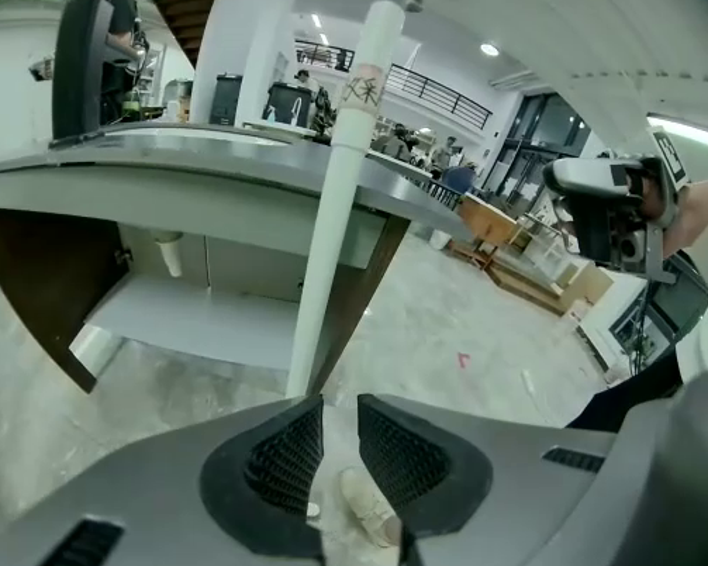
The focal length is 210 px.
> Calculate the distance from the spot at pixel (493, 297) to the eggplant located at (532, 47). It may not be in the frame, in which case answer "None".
None
> At which pixel can you see the counter, and how far away, in meters? It may not be in the frame, in which case answer "None".
(169, 161), 0.106 metres
> At what distance from the camera does the spot at pixel (491, 242) appear?
2.408 metres
